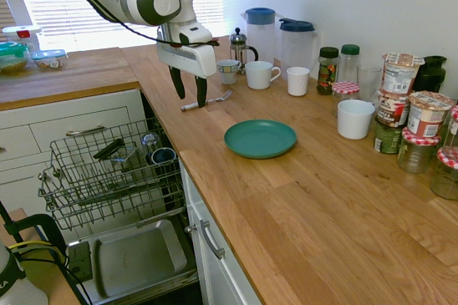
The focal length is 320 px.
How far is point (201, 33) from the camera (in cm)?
74.6
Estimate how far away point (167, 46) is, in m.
0.827
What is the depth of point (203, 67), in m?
0.758
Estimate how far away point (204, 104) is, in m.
0.869
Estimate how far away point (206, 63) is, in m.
0.759
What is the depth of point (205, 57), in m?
0.753
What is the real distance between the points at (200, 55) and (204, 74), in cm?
4.7
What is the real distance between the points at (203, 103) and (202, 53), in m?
0.154
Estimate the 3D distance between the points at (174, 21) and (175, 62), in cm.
12.0
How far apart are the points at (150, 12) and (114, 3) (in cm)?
8.6
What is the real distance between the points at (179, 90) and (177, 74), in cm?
4.5
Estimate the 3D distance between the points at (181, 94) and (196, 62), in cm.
16.6
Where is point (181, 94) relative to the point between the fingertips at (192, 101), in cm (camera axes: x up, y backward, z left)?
2.1, -1.2, 3.3
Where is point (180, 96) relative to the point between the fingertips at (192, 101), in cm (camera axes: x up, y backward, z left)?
1.6, -1.2, 3.8
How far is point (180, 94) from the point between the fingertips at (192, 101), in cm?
4.3
